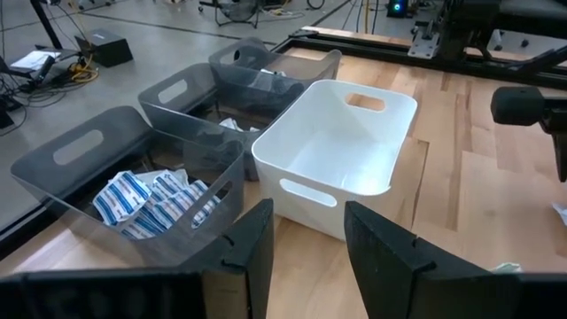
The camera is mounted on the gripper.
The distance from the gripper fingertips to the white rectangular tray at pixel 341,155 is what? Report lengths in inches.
11.7in
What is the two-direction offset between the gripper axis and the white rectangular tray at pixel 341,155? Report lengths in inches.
right 2.6in, down 2.8in
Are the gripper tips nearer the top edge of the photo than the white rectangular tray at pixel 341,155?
no
